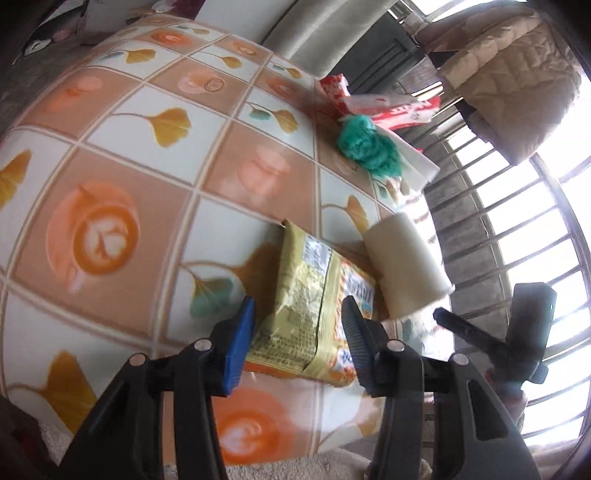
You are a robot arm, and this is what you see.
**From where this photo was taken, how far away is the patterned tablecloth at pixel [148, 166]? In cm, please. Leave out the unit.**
11.8

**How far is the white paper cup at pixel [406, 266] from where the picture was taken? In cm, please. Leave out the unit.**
17.9

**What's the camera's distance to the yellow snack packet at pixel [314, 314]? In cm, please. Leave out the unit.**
13.1

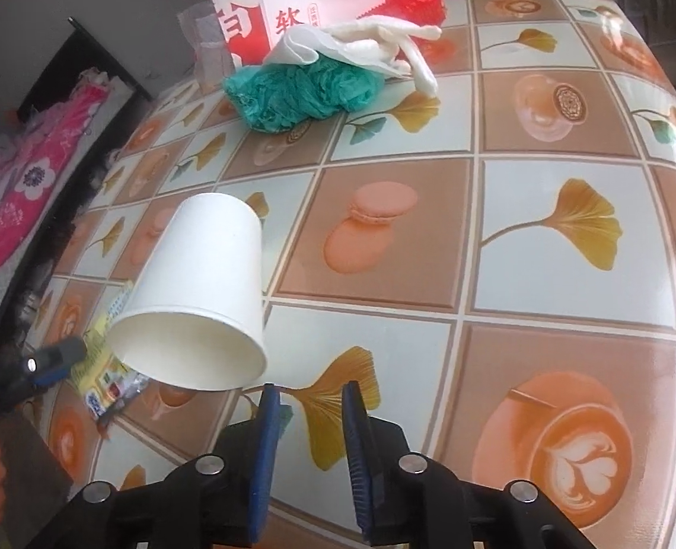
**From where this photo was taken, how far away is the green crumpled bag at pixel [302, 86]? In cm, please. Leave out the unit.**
24.6

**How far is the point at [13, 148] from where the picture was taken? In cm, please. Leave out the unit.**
170.6

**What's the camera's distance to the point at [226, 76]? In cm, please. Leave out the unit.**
26.4

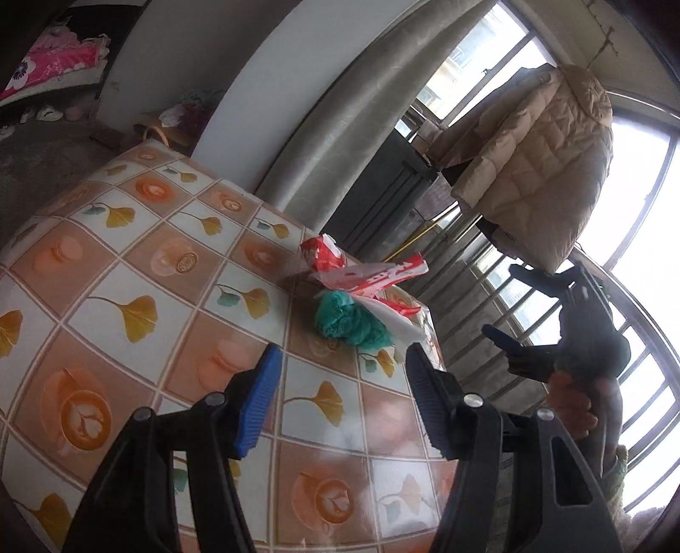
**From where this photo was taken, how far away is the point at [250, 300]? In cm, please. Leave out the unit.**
28.7

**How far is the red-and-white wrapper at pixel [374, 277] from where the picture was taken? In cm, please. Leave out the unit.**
29.3

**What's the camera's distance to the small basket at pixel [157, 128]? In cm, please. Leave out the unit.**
66.8

